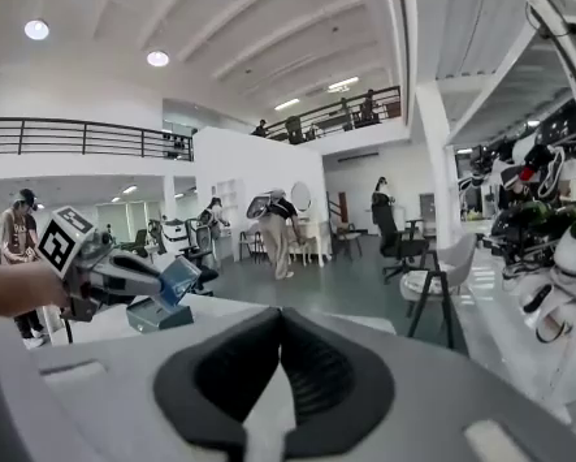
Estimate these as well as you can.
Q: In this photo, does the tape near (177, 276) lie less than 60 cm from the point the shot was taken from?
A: yes
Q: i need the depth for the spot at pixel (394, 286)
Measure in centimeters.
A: 232.1 cm
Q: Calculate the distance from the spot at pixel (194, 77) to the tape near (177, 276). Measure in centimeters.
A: 814.9 cm
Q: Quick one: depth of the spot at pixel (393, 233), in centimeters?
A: 254.8 cm
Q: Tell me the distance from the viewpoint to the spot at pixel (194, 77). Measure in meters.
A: 5.356 m
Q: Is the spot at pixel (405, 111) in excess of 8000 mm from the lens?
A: no
